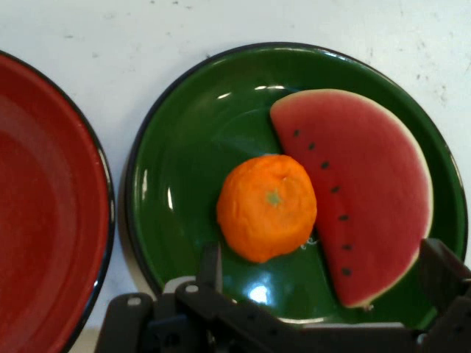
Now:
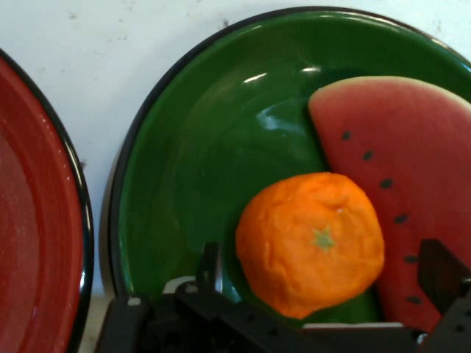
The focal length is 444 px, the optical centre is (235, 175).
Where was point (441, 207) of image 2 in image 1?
[361, 178]
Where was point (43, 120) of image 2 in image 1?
[80, 128]
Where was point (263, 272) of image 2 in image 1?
[233, 223]
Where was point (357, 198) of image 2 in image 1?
[297, 170]
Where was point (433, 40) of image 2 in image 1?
[360, 64]
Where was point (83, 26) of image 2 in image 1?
[103, 62]
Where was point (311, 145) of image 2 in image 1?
[273, 142]
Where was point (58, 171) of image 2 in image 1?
[91, 159]
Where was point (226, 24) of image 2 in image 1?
[207, 57]
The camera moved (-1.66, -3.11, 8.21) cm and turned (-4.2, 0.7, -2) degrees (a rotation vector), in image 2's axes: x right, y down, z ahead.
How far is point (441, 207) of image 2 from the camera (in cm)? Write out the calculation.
Match in image 1: (361, 178)
Lens distortion: small
Without the rotation = (361, 178) rotated by (4.2, -0.7, 2) degrees = (356, 150)
Shift in x = 356 − 441 = -85 px
Pixels from centre = 356 − 235 = 121 px
Depth = (focal length × move right − pixels from centre × move ahead) ÷ shift = (444 × (-1.66) − 121 × 8.21) ÷ (-85) = (-737.04 − 993.41) ÷ (-85) = -1730.45 ÷ (-85) = 20.4 cm
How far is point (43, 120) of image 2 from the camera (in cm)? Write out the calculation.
Match in image 1: (80, 128)
Lens distortion: small
Without the rotation = (80, 128) rotated by (4.2, -0.7, 2) degrees = (74, 89)
Shift in x = 74 − 43 = 31 px
Pixels from centre = 74 − 235 = -161 px
Depth = (focal length × move right − pixels from centre × move ahead) ÷ shift = (444 × (-1.66) − (-161) × 8.21) ÷ 31 = (-737.04 − (-1321.81)) ÷ 31 = 584.77 ÷ 31 = 18.9 cm
